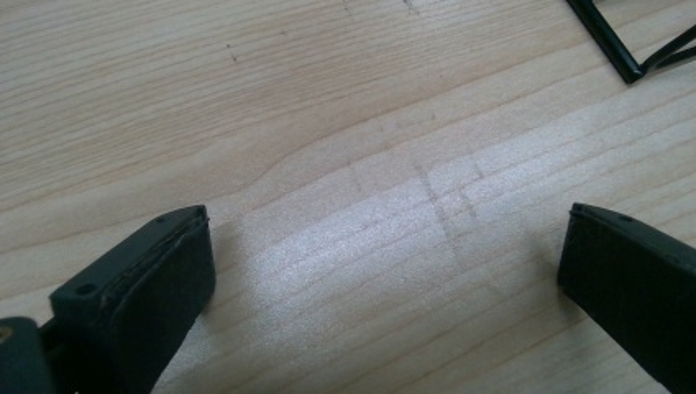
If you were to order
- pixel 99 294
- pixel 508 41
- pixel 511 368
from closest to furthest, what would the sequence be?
pixel 99 294
pixel 511 368
pixel 508 41

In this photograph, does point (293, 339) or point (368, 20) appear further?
point (368, 20)

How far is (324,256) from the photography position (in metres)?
0.100

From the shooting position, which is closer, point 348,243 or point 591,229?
point 591,229

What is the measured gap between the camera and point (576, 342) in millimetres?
92

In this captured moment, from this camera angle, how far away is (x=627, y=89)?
11.4 cm

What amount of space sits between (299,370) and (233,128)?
7.3cm

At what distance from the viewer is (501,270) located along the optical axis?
0.098 metres

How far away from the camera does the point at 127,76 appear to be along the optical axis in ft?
0.391

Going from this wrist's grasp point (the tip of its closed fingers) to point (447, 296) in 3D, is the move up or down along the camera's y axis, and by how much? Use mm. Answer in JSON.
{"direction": "down", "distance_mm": 19}

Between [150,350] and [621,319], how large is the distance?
89mm

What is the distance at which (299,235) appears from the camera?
0.102 metres

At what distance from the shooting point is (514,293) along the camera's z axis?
9.6cm

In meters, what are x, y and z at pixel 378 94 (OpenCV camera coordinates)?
(0.010, -0.033, 0.115)

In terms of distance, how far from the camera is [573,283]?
3.24 inches

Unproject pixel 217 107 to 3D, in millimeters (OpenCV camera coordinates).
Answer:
(-42, -29, 115)

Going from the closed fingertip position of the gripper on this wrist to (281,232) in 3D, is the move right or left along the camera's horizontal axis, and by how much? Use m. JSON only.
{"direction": "left", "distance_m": 0.029}

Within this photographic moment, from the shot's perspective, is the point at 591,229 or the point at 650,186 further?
the point at 650,186

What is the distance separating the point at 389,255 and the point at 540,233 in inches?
1.71

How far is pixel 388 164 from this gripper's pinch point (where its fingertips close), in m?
0.018

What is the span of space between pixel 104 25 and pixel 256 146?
75 millimetres

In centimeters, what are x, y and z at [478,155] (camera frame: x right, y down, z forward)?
(4.0, -1.3, 10.8)

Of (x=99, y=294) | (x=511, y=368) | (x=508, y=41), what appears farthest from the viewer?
(x=508, y=41)

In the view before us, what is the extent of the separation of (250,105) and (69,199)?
0.200ft

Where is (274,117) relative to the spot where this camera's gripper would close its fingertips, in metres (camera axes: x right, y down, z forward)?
(-0.033, -0.033, 0.000)

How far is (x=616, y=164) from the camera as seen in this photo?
107 millimetres

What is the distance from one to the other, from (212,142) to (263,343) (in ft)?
0.204
